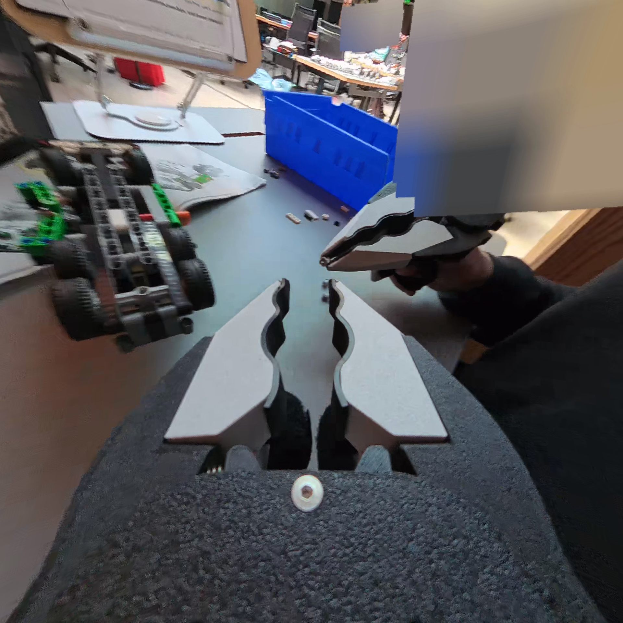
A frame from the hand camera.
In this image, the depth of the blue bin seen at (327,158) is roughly 46 centimeters.
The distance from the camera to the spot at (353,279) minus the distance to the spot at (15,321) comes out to 14 centimeters.
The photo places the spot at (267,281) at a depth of 29 centimeters.
